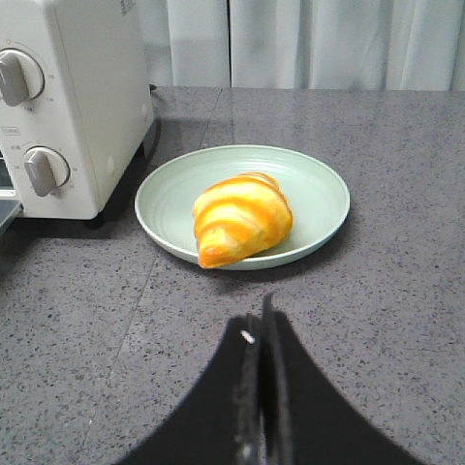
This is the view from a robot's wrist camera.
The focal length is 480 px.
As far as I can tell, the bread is 357 millimetres from the camera.
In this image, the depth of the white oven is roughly 347 millimetres.
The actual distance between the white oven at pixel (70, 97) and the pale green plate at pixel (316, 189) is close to 240 millimetres.
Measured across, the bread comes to 79 millimetres.
